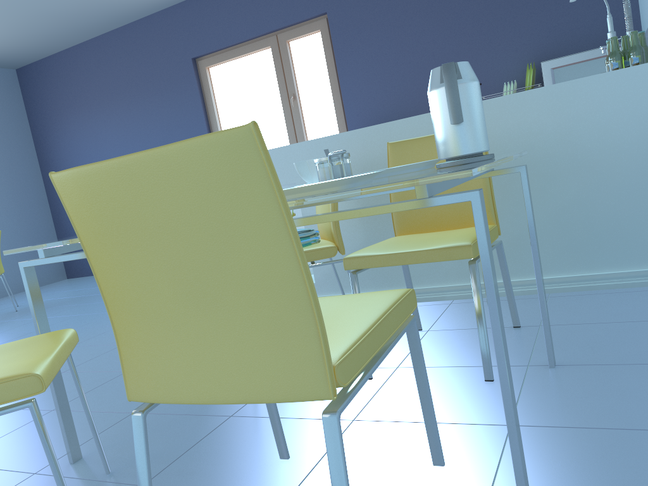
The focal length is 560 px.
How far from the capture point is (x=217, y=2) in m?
5.17

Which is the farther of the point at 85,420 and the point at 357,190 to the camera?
the point at 85,420

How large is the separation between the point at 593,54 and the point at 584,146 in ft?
6.21

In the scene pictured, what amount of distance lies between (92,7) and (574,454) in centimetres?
535

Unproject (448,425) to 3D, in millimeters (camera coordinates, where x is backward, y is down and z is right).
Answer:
(-1310, 426, 292)

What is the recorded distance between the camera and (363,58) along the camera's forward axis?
4.67m

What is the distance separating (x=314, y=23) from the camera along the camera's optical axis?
484 cm

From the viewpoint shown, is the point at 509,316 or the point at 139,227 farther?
the point at 509,316

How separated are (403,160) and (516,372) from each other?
0.80 meters

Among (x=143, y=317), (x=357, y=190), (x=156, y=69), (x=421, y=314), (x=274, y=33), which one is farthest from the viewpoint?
(x=156, y=69)

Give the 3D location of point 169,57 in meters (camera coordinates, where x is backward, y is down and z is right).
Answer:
(-5.52, -1.82, -1.52)

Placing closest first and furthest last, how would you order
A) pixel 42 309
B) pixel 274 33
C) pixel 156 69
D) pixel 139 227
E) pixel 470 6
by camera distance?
pixel 139 227 → pixel 42 309 → pixel 470 6 → pixel 274 33 → pixel 156 69

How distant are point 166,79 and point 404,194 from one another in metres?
4.33

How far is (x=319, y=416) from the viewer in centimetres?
149

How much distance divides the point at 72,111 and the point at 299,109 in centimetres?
282

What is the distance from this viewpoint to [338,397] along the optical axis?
78 cm

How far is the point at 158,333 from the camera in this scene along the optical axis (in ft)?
2.68

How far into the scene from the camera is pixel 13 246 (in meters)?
6.21

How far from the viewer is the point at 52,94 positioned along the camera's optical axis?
6.30 m

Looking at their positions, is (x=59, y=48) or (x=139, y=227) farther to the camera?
(x=59, y=48)

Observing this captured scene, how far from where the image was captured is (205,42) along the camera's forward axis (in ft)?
17.4

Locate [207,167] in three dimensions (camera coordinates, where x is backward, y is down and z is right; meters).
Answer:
(-0.68, -0.09, -0.14)

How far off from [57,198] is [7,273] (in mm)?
1024
